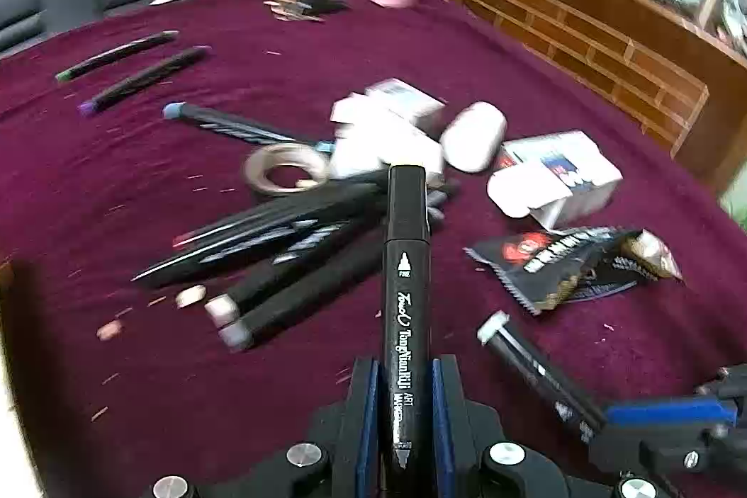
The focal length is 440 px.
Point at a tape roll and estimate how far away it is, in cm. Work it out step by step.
Pixel: (270, 158)
Edge pixels: (243, 171), (327, 167)
Size in the image = sqrt((327 - 243)^2 + (171 - 167)^2) = 84 px
Real size: about 5.7 cm
Distance = focal length * real size / size in the image = 440 * 5.7 / 84 = 29.9 cm
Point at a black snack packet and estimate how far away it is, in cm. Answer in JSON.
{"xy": [541, 270], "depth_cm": 22.9}
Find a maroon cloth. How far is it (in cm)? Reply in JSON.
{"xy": [85, 200], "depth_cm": 25.3}
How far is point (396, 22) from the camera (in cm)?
51.1
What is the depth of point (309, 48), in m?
0.430
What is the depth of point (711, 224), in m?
0.348
